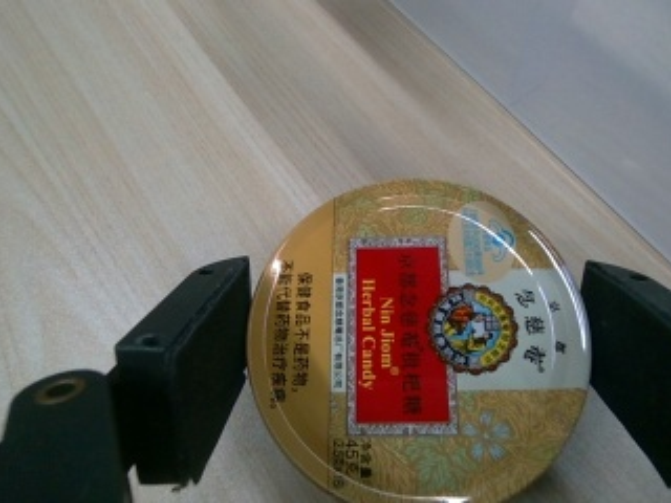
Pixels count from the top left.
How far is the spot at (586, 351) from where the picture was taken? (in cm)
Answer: 8.7 cm
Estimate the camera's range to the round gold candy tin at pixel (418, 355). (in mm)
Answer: 90 mm
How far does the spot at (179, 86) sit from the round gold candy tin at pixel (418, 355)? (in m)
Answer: 0.118 m
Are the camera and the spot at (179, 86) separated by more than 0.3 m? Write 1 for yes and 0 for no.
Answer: 0
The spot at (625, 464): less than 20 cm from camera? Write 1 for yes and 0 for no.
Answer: 1
